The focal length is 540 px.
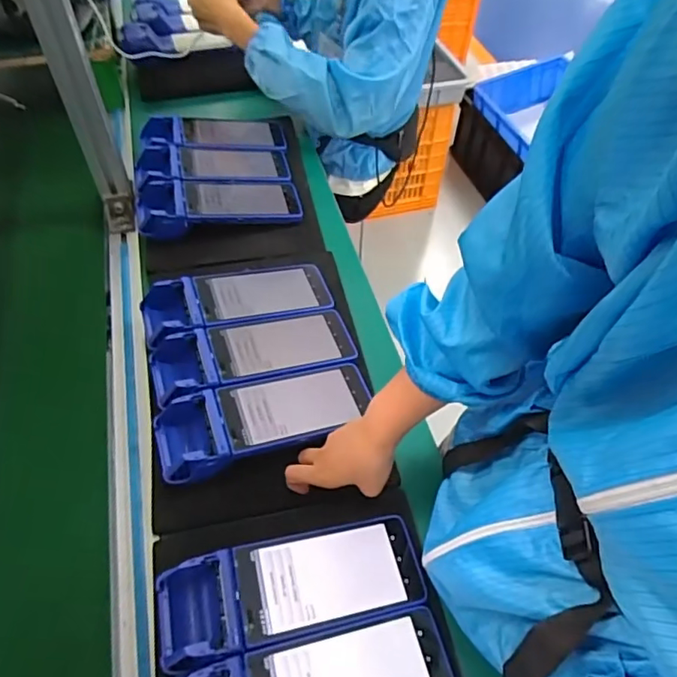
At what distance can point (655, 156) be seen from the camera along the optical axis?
223 millimetres

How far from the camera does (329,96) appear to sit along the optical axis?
0.839 meters

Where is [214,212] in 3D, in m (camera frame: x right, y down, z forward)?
(-0.169, -0.173, 0.742)

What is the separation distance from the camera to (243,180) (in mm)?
800

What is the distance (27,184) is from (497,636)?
993 millimetres

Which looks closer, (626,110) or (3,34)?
(626,110)

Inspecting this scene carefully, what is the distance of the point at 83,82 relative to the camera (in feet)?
2.169

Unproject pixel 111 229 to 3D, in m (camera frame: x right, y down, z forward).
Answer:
(-0.325, -0.156, 0.777)

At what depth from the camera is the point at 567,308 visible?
1.081 feet

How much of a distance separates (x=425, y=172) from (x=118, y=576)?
1.548m

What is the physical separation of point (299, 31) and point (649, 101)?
1.039 m

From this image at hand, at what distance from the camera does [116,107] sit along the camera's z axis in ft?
3.111

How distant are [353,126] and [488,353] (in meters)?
0.623

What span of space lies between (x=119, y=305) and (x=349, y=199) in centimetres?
60.5

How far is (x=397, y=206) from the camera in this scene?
72.50 inches

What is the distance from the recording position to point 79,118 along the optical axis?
27.46 inches

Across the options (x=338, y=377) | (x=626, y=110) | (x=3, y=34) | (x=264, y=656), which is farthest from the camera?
(x=3, y=34)

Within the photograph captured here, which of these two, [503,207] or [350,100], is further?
[350,100]

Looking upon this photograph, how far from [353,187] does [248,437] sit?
0.751m

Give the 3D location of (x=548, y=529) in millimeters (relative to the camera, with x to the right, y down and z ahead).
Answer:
(137, 125, 356)

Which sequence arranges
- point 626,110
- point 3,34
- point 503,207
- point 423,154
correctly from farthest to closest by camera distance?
point 423,154 → point 3,34 → point 503,207 → point 626,110

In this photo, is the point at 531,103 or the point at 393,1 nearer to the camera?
the point at 393,1

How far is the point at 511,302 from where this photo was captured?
33.8 cm
